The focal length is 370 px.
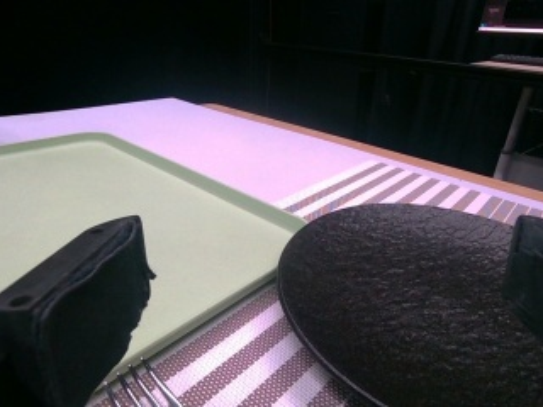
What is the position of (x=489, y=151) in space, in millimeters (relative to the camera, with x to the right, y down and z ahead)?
(970, -230, 1581)

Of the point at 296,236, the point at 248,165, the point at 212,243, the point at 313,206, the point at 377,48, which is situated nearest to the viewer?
the point at 296,236

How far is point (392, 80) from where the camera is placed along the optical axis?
143.3 centimetres

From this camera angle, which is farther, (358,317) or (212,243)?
(212,243)

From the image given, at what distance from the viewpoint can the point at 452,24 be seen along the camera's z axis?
4.568ft

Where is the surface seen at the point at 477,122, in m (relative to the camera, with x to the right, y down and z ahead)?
(0.904, -0.353, 1.561)

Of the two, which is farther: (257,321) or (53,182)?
(53,182)

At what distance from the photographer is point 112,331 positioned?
74 millimetres

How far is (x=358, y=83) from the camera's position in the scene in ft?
4.554

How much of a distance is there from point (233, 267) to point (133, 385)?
10.0 cm

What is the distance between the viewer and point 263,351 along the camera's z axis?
192mm

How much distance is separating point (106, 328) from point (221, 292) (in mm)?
160

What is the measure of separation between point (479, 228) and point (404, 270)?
0.268 ft

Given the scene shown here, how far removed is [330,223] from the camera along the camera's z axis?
0.275 m

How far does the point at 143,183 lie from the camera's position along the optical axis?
376 millimetres

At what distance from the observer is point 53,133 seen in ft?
1.744

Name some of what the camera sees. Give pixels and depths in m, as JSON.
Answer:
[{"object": "tines", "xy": [128, 390], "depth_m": 0.168}]
